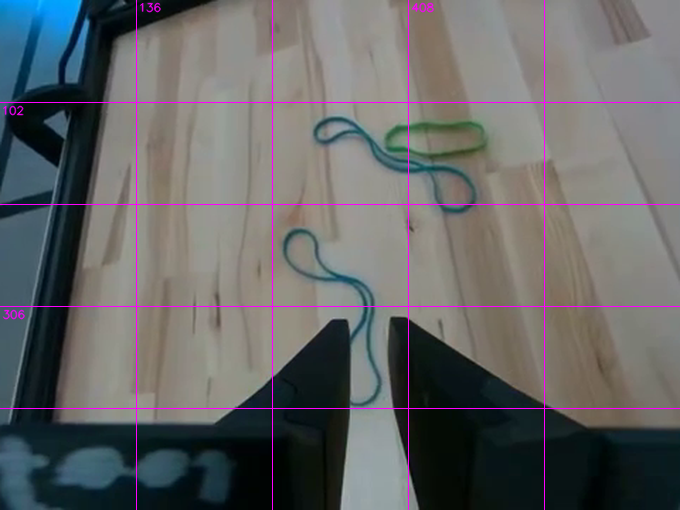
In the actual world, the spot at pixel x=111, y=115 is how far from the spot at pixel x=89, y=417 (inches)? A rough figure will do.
12 inches
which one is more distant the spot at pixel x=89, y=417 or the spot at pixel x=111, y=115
the spot at pixel x=111, y=115
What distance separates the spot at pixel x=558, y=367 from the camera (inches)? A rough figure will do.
10 inches
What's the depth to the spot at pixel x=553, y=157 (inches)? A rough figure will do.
12 inches
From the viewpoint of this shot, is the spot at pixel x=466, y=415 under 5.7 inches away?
yes
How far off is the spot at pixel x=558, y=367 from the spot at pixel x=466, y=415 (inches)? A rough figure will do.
9 inches
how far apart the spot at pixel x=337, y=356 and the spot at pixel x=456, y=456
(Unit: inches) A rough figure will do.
1 inch
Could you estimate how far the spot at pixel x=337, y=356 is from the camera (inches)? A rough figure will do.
3 inches
